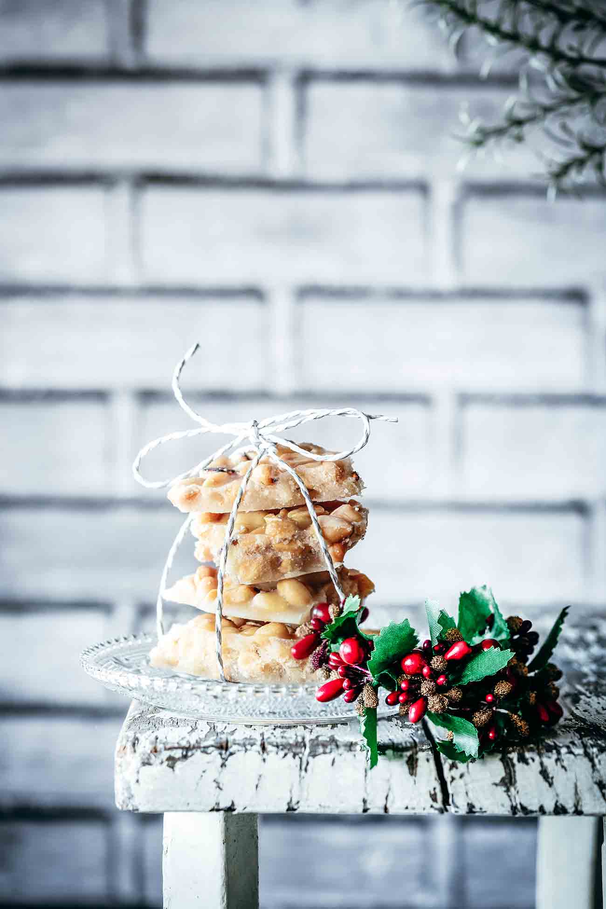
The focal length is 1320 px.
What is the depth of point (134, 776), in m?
0.472
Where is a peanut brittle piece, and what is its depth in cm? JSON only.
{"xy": [268, 595], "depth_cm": 51.1}
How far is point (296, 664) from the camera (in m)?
0.499
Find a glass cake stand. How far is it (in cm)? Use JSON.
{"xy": [203, 692], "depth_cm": 47.3}
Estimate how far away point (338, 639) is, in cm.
48.3
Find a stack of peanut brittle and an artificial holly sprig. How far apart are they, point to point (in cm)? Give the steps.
Stack of peanut brittle: at (264, 564), depth: about 50.3 cm
Artificial holly sprig: at (440, 671), depth: about 46.3 cm
Gap across the image: about 7.2 cm
Depth gap = 50.3 - 46.3 = 4.0 cm
Straight-line distance = sqrt(gap across the image^2 + depth gap^2) = sqrt(7.2^2 + 4.0^2) = 8.2 cm
